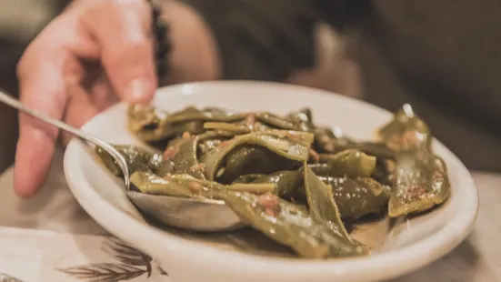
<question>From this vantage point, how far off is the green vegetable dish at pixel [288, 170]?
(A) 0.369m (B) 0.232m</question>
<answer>A</answer>
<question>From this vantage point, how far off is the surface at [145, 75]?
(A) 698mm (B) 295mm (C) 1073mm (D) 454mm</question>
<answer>D</answer>
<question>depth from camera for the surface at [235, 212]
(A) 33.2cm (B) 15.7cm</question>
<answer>A</answer>
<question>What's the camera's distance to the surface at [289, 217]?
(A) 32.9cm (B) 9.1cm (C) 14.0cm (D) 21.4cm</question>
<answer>A</answer>
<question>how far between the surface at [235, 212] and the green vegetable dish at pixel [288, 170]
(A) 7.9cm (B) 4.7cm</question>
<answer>B</answer>
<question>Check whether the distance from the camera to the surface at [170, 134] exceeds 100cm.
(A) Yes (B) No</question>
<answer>B</answer>
